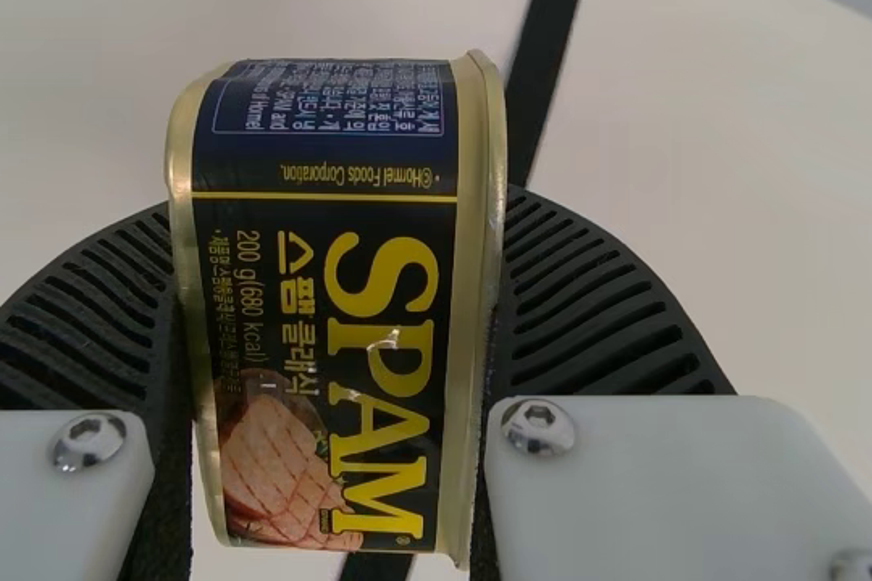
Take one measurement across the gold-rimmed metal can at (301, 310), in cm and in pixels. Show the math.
Actual size ≈ 4.4 cm
Endpoints: (184, 310), (490, 310)
Size in the image = 490 - 184 = 306 px
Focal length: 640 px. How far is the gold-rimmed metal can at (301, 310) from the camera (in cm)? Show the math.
Depth = focal length * actual size / size in the image = 640 * 4.4 / 306 = 9.2 cm
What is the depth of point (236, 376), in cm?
9.5
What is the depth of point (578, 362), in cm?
7.8
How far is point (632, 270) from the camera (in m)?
0.093
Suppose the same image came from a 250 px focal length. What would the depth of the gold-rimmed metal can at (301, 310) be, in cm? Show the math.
Depth = focal length * actual size / size in the image = 250 * 4.4 / 306 = 3.6 cm
